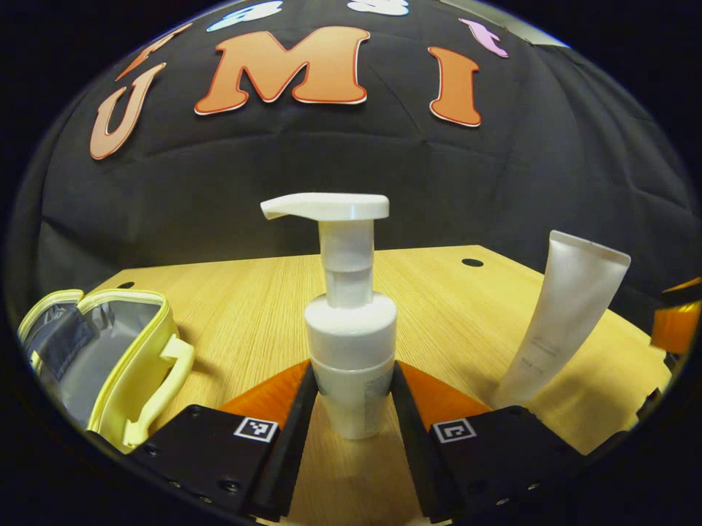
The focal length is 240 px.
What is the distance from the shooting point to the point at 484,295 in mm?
361

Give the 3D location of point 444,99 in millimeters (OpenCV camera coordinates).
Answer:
(235, -472, 418)

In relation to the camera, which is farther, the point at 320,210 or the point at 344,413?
the point at 344,413

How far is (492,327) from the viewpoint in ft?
0.892

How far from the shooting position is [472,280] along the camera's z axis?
421 millimetres

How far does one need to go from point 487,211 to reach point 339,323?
68.3 centimetres

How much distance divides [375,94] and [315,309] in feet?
1.785

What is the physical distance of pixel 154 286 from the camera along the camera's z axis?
404 millimetres

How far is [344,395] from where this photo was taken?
0.108 metres

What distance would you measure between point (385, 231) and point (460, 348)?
0.390 meters

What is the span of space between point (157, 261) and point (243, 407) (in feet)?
2.173

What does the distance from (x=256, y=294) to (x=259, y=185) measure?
26.6 cm

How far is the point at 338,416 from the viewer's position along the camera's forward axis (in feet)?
0.393

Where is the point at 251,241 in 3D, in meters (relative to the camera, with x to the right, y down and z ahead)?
(-0.243, -0.061, 0.535)

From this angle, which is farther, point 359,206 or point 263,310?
point 263,310

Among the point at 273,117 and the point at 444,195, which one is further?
the point at 444,195

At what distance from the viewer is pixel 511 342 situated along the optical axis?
0.771ft

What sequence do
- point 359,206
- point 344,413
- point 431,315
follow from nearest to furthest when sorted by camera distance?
point 359,206
point 344,413
point 431,315

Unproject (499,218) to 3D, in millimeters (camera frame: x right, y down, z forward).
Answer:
(467, -162, 623)

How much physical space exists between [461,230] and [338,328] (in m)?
0.623

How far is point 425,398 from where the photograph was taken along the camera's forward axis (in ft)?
0.299

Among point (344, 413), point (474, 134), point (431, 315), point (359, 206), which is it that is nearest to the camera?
point (359, 206)

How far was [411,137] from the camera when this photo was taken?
0.464 meters
